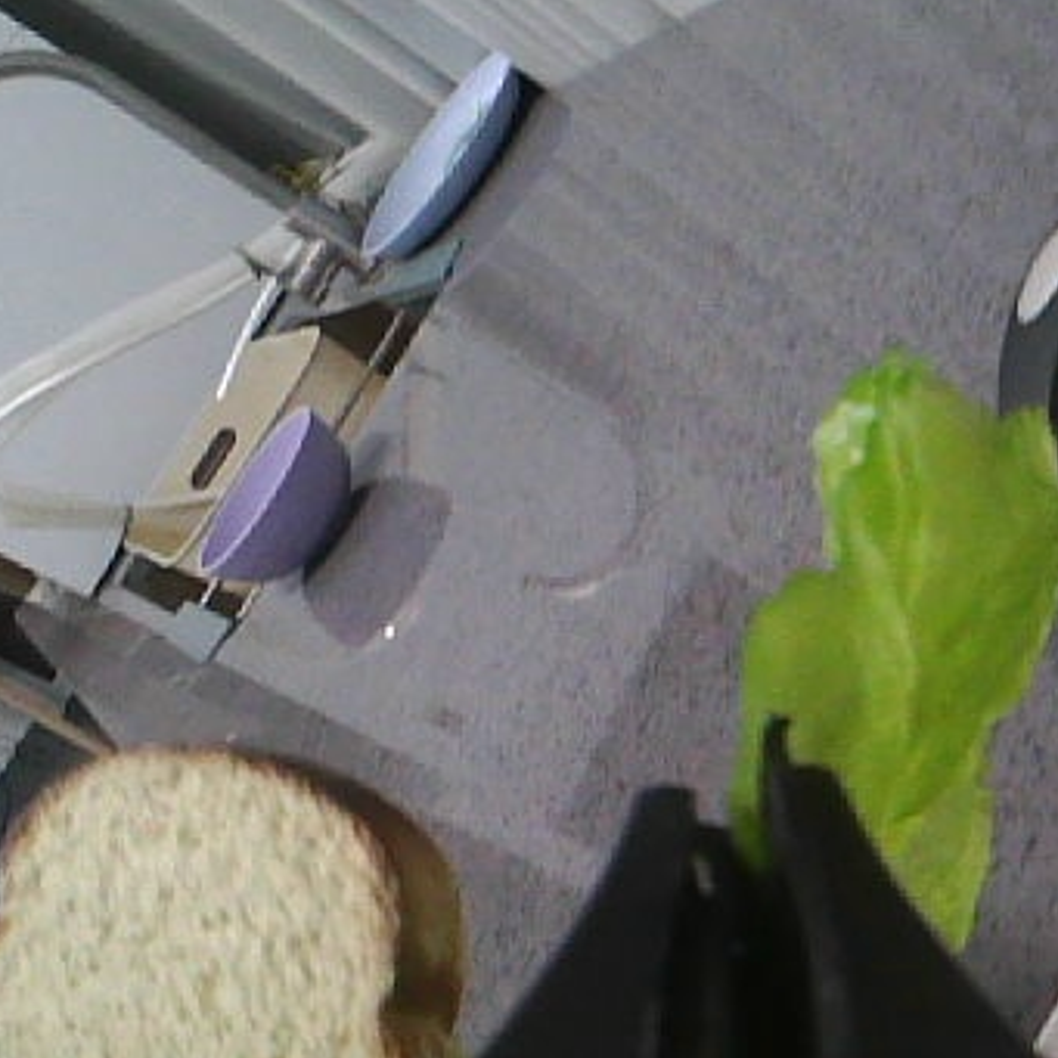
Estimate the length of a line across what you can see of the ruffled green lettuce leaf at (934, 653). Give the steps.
Actual size ≈ 2.5 cm
Endpoints: (759, 607), (1029, 678)
Apparent size = √((1029 − 759)² + (678 − 607)²) = 279 px
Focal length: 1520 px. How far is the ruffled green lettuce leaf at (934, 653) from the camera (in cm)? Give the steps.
Depth = focal length × actual size / apparent size = 1520 × 2.5 / 279 = 13.6 cm
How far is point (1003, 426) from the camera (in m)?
0.139
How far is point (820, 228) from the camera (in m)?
0.668
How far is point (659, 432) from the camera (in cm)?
68.9
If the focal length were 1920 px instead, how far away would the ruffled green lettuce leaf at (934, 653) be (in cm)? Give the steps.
Depth = focal length × actual size / apparent size = 1920 × 2.5 / 279 = 17.2 cm
